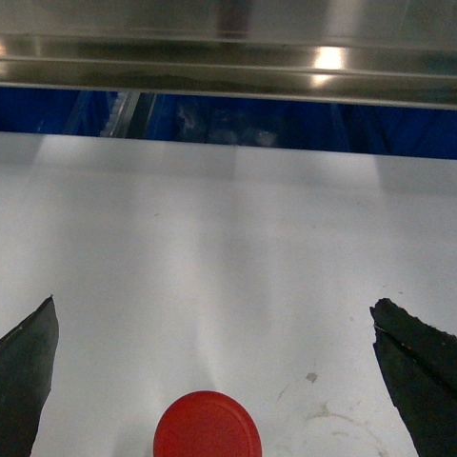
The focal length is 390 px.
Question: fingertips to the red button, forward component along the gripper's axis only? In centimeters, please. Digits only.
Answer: 0.9

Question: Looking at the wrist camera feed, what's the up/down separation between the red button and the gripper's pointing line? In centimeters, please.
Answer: down 5.6

